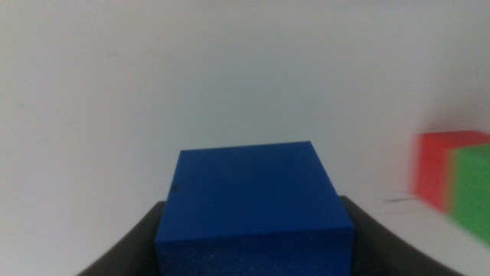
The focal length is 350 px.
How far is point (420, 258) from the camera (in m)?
0.078
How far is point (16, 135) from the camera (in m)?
0.245
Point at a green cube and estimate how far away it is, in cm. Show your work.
Location: (470, 213)
Edges: (470, 147), (470, 230)
Apparent span = 230 - 147 = 83 px
True span ≈ 5.1 cm
Distance = focal length × true span / apparent span = 350 × 5.1 / 83 = 21.5 cm
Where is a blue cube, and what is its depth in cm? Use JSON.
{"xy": [256, 221], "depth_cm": 9.2}
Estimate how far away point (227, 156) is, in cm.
12.9
